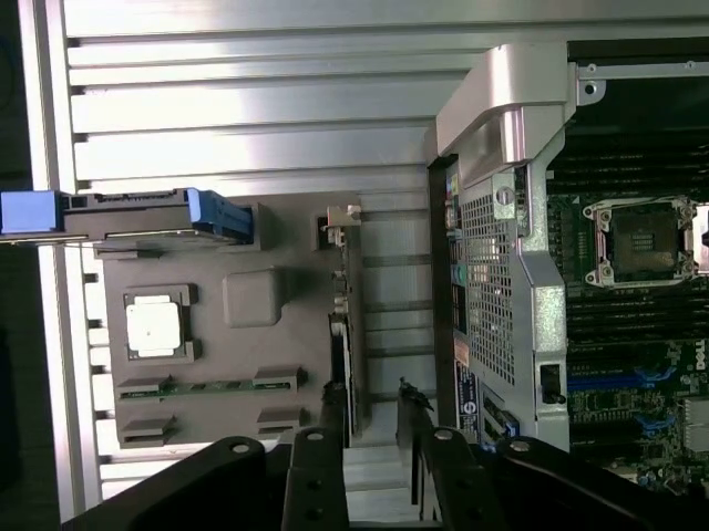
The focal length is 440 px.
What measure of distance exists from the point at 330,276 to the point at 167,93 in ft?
0.685

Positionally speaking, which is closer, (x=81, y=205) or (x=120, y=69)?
(x=81, y=205)

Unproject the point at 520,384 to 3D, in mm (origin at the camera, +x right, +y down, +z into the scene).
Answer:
(89, 61, 232)

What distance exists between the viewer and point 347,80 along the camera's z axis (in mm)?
372

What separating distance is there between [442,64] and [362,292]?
0.685 feet

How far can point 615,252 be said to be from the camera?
1.195ft

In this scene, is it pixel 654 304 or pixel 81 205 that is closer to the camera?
pixel 81 205

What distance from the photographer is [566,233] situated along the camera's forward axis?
360mm

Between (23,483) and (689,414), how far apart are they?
5.073ft

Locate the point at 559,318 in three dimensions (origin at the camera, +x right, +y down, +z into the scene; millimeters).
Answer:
(101, 23, 213)

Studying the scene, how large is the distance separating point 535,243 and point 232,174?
10.10 inches

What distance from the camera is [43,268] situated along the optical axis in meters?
0.368

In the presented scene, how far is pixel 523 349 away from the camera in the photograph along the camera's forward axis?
8.92 inches

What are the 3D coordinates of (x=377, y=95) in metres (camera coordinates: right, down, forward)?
(0.020, -0.150, 0.373)

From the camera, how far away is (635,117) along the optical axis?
30.7 cm

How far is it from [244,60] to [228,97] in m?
0.035

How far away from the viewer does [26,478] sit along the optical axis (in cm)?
120.7

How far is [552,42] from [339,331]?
206 millimetres

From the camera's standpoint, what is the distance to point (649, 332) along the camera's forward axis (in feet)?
1.207

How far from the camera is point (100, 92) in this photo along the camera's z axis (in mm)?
369

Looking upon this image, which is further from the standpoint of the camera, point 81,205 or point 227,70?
point 227,70
